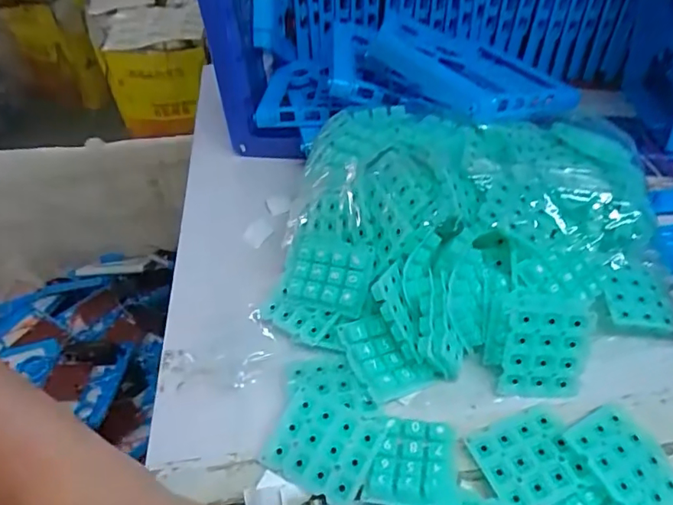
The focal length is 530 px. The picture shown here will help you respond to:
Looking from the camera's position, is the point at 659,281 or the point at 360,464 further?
the point at 659,281

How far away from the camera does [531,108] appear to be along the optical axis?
1.443 feet

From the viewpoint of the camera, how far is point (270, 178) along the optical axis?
20.43 inches

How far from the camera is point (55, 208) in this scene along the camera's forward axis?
1095 millimetres

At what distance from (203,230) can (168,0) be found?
56.17 inches

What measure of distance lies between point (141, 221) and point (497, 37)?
2.836 feet

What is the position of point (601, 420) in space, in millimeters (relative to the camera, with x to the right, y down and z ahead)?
(154, 98, 308)

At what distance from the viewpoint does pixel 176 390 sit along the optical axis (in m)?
0.352

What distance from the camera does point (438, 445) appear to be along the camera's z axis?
12.00 inches

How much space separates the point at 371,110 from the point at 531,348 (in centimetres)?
22.7

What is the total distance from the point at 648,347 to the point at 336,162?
0.252m

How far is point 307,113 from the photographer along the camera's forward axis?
0.513 meters

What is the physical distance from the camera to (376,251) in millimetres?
357

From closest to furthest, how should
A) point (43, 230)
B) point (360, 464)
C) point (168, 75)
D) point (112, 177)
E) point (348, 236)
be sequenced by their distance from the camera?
1. point (360, 464)
2. point (348, 236)
3. point (112, 177)
4. point (43, 230)
5. point (168, 75)

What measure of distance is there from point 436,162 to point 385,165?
0.037 meters

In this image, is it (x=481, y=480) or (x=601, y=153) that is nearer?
(x=481, y=480)

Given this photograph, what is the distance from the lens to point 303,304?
0.370 metres

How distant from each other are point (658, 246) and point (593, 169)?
0.248 ft

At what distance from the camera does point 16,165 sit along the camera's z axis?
1.055m

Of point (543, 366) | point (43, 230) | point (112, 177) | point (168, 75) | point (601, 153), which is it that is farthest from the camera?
point (168, 75)

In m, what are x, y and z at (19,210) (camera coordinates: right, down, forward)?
(-0.665, -0.087, 1.111)

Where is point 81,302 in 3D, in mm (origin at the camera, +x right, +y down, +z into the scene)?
(-524, 103, 1087)

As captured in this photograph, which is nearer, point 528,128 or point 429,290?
point 429,290
